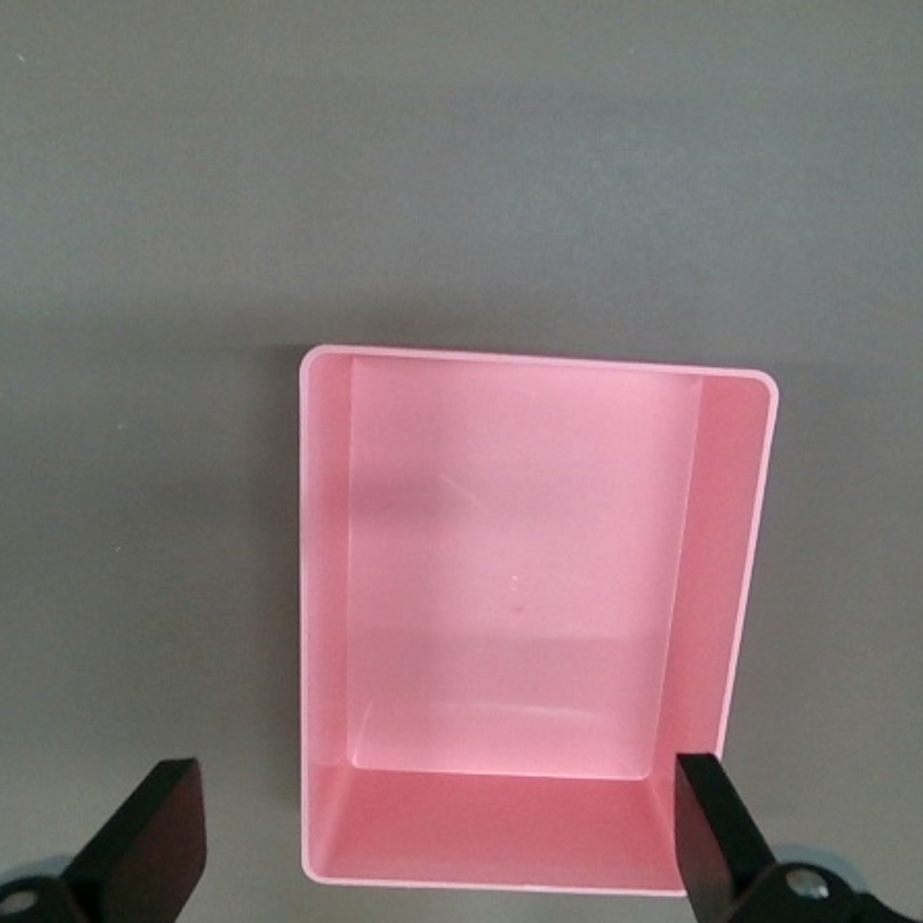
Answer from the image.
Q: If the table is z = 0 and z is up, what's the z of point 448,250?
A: 0.0 centimeters
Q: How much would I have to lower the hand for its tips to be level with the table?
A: 35.3 centimeters
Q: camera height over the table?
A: 49.6 centimeters
